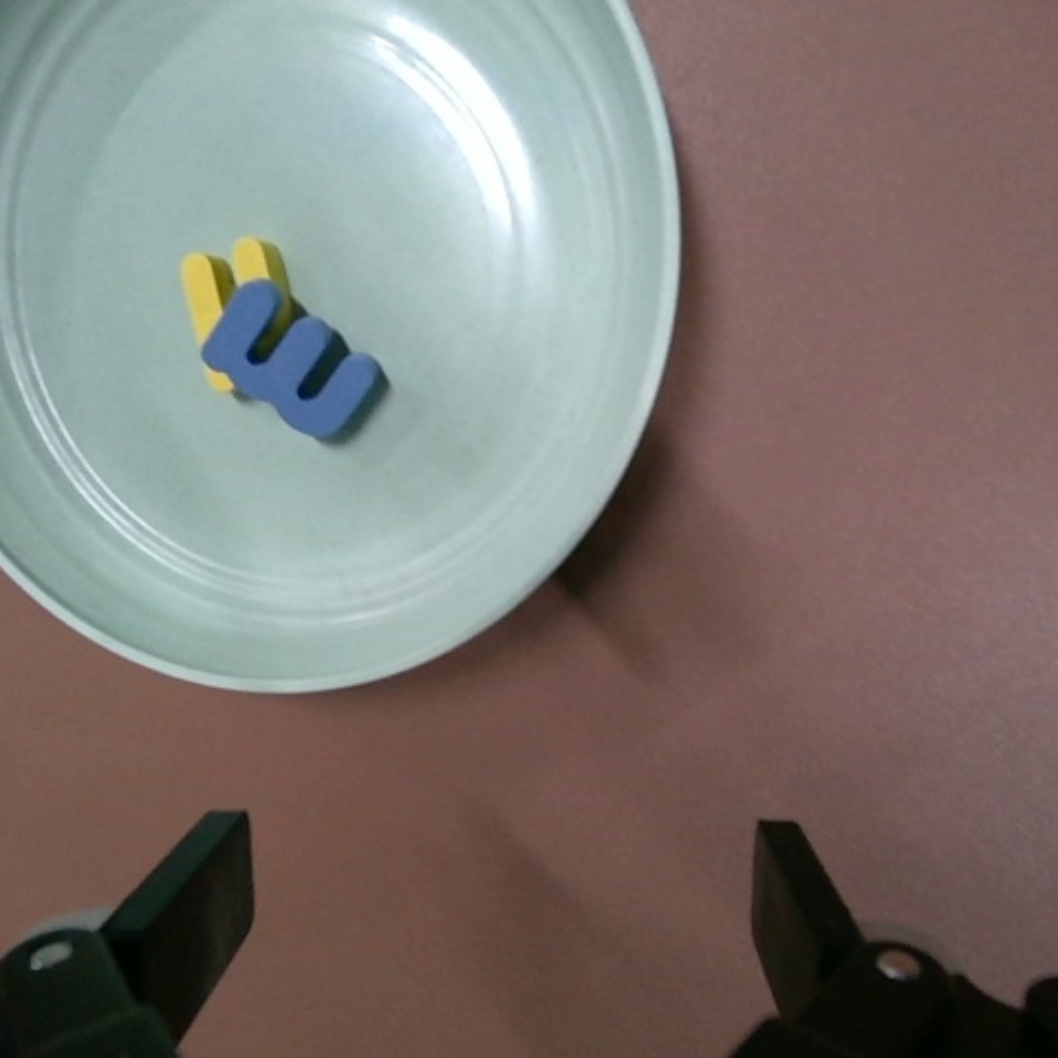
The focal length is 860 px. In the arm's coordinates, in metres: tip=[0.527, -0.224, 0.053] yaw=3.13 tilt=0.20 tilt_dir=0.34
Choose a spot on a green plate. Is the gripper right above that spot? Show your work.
Green plate: pixel (574, 331)
Spot straight below the gripper: (561, 742)
Offset right in the picture ≈ 0.007 m
Offset up in the picture ≈ 0.103 m
Picture right, in the arm's axes = (cos(yaw), sin(yaw)) = (cos(3.13), sin(3.13)) = (-1.000, 0.012)
Picture up, in the arm's axes = (-sin(yaw), cos(yaw)) = (-0.012, -1.000)
Move = offset right × picture right + offset up × picture up = 0.007 × (-1.000, 0.012) + 0.103 × (-0.012, -1.000) = (-0.008, -0.103) m
Target = tip + move = (0.527, -0.224) + (-0.008, -0.103) = (0.519, -0.327) m
Distance to move = √((-0.008)² + (-0.103)²) = 0.103 m
Lined up (within 0.02 m)? 0.103 ≥ 0.02, so no
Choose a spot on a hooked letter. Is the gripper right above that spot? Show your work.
Hooked letter: pixel (214, 292)
Spot straight below the gripper: (561, 742)
Offset right in the picture ≈ -0.080 m
Offset up in the picture ≈ 0.115 m
Picture right, in the arm's axes = (cos(yaw), sin(yaw)) = (cos(3.13), sin(3.13)) = (-1.000, 0.012)
Picture up, in the arm's axes = (-sin(yaw), cos(yaw)) = (-0.012, -1.000)
Move = offset right × picture right + offset up × picture up = -0.080 × (-1.000, 0.012) + 0.115 × (-0.012, -1.000) = (0.079, -0.116) m
Target = tip + move = (0.527, -0.224) + (0.079, -0.116) = (0.606, -0.340) m
Distance to move = √(0.079² + (-0.116)²) = 0.140 m
Lined up (within 0.02 m)? 0.140 ≥ 0.02, so no
